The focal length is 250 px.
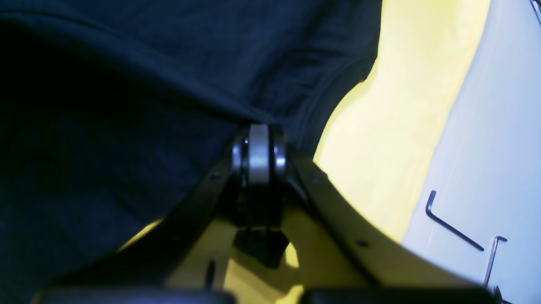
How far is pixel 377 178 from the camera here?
0.246 meters

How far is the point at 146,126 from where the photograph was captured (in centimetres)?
15.4

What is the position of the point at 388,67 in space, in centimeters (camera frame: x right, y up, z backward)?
(11.8, 8.4, -25.2)

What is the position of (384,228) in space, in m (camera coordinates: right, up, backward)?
(0.112, -0.075, -0.248)

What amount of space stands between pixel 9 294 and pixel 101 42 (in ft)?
0.479

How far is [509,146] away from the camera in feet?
1.098

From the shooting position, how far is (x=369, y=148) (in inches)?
9.53

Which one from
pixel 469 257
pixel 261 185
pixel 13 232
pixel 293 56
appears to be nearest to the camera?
pixel 261 185

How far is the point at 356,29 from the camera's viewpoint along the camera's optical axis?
23.6 centimetres

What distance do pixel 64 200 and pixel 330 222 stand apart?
0.155 m

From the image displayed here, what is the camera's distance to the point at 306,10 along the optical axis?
21.1 centimetres

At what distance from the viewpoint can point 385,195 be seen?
0.820 ft

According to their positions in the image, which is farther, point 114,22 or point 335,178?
point 335,178

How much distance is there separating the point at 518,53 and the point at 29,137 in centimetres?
53.6

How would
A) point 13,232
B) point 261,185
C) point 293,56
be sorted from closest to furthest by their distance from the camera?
point 261,185, point 13,232, point 293,56

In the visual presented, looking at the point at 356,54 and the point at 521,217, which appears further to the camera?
the point at 521,217

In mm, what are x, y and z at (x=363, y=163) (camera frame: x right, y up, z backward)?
(88, -11, -239)

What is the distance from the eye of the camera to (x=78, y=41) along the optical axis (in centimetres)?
13.0

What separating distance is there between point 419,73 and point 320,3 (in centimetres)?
13.3

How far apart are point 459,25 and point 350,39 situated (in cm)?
16.2

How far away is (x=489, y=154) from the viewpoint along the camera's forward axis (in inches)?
12.49

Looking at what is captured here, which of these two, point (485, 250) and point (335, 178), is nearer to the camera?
point (335, 178)

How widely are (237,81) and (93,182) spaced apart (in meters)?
0.112
